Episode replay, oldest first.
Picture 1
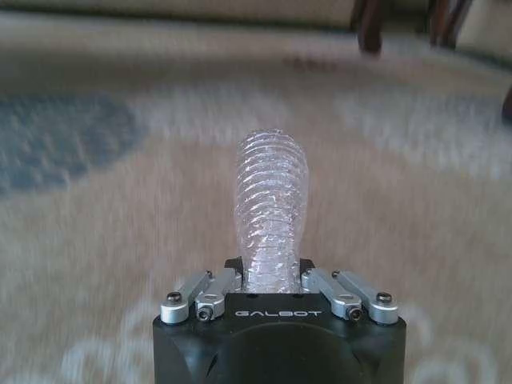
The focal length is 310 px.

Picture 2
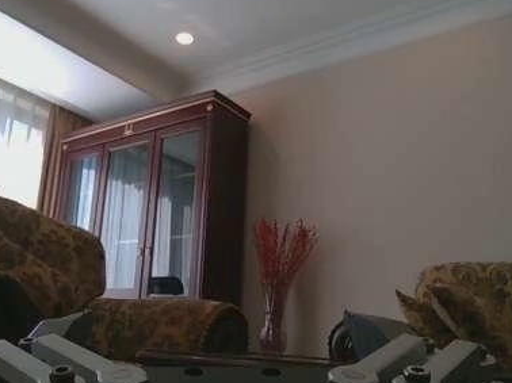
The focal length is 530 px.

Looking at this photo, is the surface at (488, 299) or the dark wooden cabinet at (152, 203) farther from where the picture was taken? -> The dark wooden cabinet at (152, 203)
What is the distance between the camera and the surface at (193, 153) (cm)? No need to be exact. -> About 338 centimeters
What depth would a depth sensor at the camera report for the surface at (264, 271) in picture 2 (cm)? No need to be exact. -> About 306 centimeters
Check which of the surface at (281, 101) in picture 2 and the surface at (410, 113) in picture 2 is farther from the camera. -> The surface at (281, 101) in picture 2
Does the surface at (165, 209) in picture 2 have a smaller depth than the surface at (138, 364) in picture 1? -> No
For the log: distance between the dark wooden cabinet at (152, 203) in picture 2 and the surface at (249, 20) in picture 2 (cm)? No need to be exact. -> About 133 centimeters
